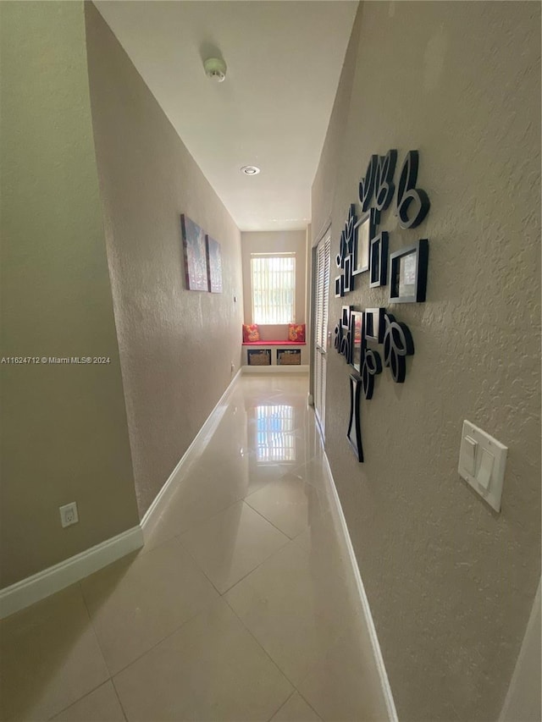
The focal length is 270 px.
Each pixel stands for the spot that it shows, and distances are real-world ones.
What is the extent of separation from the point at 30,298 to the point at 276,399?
3.23 meters

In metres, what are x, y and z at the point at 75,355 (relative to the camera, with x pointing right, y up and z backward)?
(-0.94, 0.03, -1.29)

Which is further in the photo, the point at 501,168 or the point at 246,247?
the point at 246,247

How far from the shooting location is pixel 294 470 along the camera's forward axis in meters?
2.32

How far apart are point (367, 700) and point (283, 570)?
0.55m

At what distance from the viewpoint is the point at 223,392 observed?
4043 millimetres

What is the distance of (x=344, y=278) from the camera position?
66.0 inches

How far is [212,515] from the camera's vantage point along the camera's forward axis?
180 cm

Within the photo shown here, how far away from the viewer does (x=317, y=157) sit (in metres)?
2.66

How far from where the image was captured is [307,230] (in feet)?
17.1

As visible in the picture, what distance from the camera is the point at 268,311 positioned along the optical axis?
5.89 metres

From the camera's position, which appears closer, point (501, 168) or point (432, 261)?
point (501, 168)

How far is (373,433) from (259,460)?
5.18 feet

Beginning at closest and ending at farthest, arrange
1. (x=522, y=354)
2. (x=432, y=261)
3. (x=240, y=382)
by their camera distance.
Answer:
(x=522, y=354) → (x=432, y=261) → (x=240, y=382)

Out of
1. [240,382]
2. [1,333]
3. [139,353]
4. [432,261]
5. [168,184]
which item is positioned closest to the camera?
[432,261]

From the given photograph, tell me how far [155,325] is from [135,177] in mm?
889

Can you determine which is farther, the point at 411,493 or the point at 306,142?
the point at 306,142

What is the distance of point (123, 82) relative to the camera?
148cm

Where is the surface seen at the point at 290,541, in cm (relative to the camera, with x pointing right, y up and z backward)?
(12, -107, -159)

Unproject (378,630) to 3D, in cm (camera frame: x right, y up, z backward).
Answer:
(42, -106, -106)

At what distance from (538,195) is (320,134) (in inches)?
99.3

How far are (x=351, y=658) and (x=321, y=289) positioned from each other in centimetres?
278

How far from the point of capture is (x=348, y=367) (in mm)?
1613
